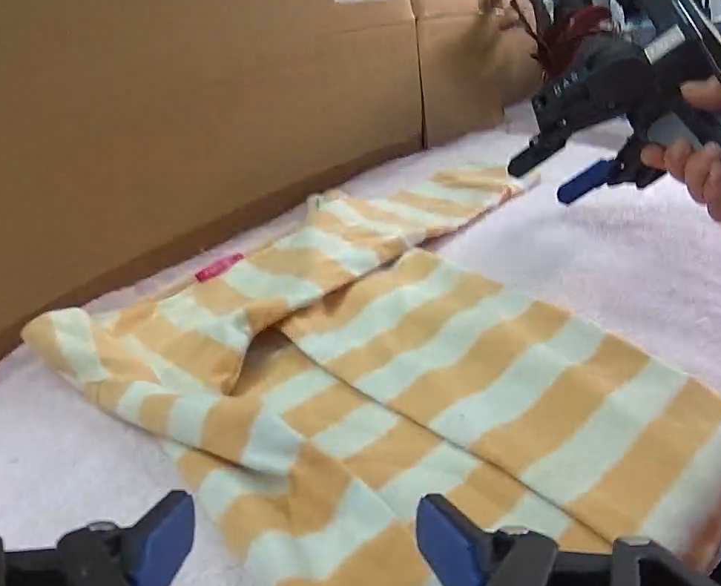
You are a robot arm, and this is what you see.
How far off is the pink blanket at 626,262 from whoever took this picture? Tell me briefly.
Depth: 13.2 inches.
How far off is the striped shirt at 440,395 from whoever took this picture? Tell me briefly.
Depth: 9.3 inches.
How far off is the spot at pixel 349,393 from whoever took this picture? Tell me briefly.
Depth: 9.9 inches.
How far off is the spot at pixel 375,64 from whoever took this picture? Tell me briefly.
Depth: 21.4 inches.
